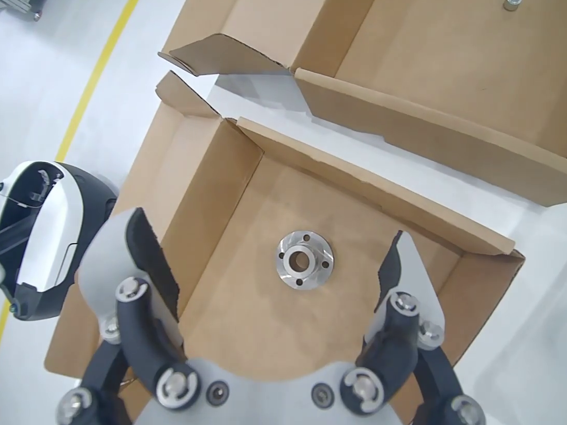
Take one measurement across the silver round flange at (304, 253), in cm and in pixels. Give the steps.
True span ~ 5.5 cm
Edge pixels: (304, 230), (304, 289)
Span in the image = 289 - 230 = 59 px
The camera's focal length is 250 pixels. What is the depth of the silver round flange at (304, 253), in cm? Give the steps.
Depth = focal length * true span / span in the image = 250 * 5.5 / 59 = 23.3 cm
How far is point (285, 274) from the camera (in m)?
0.236
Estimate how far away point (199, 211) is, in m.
0.241
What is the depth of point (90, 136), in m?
1.437
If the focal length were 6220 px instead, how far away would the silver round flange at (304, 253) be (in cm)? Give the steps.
Depth = focal length * true span / span in the image = 6220 * 5.5 / 59 = 579.8 cm
